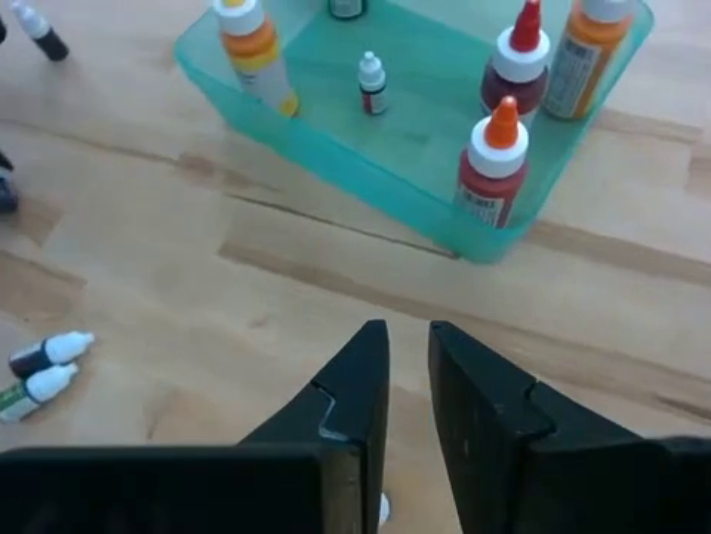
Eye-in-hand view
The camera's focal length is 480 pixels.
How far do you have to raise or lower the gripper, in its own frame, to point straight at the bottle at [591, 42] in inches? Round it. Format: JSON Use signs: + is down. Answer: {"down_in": -3}
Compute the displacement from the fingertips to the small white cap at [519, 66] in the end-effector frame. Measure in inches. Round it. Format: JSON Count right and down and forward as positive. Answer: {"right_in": 3, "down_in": -3, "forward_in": 7}
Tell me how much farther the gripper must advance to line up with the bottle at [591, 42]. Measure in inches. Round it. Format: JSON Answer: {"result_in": 8}
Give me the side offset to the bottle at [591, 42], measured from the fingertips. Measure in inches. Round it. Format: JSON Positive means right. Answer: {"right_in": 5}
